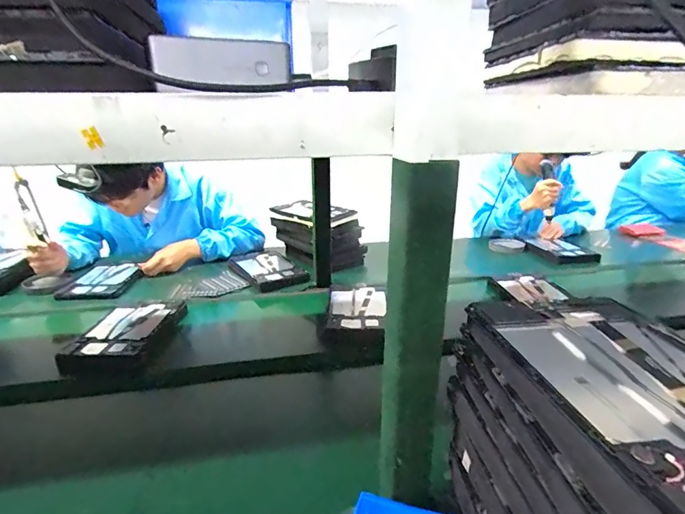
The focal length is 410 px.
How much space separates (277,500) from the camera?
0.549 metres

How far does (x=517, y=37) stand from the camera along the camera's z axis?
0.488 m

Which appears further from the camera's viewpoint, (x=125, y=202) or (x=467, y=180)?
(x=467, y=180)

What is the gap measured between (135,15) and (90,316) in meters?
0.955

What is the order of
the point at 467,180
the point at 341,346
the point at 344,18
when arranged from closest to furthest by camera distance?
the point at 341,346 → the point at 344,18 → the point at 467,180

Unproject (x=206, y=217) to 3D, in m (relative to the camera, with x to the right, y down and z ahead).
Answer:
(-0.483, -0.142, 1.447)

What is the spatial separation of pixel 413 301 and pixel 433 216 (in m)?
0.075

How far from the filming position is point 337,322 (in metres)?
0.883

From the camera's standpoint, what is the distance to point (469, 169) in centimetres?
169.1

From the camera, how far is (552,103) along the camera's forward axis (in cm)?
35.8

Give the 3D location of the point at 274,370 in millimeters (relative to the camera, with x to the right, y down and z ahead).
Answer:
(-134, 223, 798)

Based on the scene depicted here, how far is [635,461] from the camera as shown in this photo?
0.203 m

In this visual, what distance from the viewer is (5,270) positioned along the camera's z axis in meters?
1.281

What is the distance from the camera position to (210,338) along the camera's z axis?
36.78 inches

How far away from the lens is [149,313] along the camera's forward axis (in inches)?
38.75

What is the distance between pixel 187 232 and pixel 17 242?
684 millimetres

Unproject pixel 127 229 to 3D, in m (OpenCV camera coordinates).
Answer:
(-0.824, -0.106, 1.561)

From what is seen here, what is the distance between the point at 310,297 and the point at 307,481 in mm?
594

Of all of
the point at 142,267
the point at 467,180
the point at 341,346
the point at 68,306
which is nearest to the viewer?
the point at 341,346

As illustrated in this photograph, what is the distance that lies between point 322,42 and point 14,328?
3.682 ft

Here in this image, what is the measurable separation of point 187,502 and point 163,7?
641 mm

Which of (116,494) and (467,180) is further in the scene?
(467,180)

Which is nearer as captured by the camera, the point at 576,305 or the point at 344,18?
the point at 576,305
